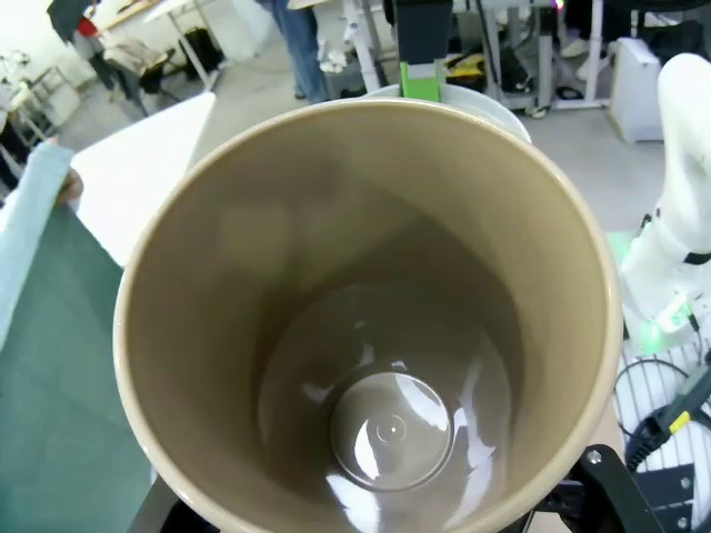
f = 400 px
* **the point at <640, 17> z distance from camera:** 61.1 inches
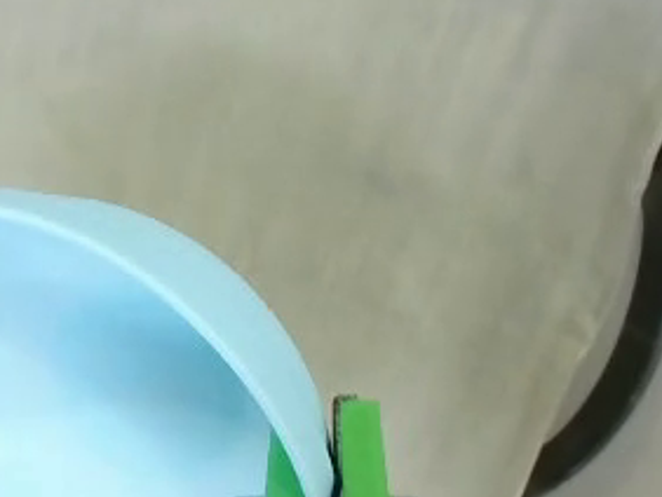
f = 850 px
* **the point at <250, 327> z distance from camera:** 5.1 inches
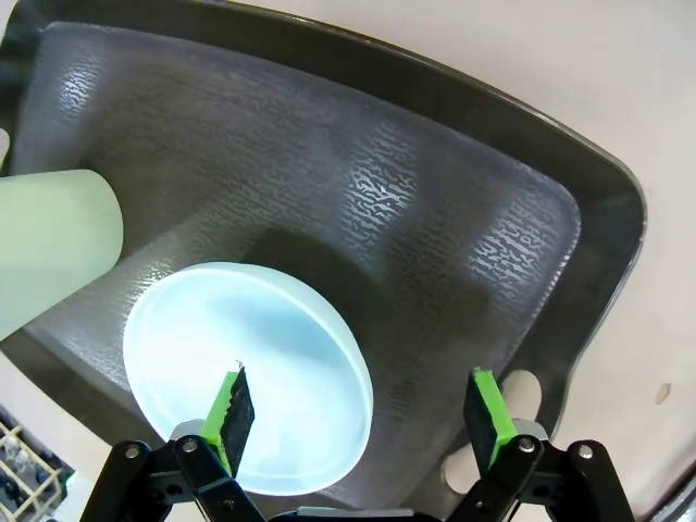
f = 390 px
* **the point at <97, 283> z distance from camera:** 8.6 inches
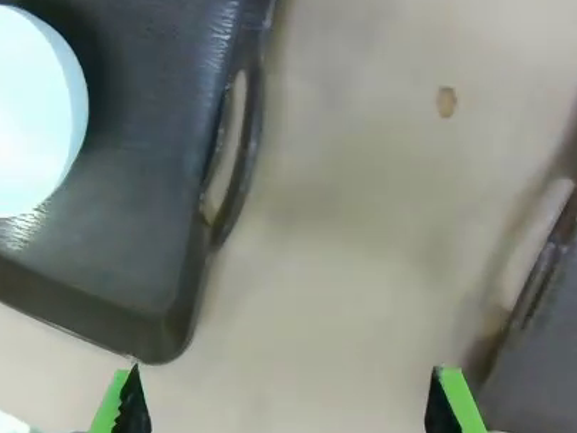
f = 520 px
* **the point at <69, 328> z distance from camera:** 12.2 inches
